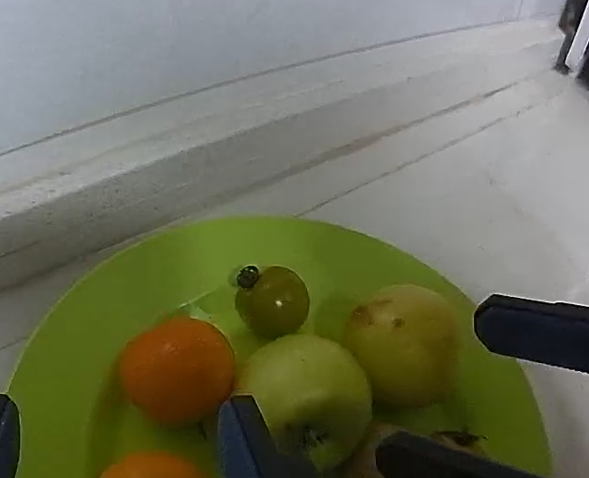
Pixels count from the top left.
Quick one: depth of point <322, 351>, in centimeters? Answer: Around 18.4 cm.
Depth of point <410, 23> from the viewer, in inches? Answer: Around 13.7 in.
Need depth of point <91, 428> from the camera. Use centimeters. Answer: Around 18.2 cm.
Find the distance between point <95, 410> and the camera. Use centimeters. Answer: Around 18.8 cm.
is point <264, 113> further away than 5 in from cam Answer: Yes.
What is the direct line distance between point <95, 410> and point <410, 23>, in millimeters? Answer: Around 302 mm.
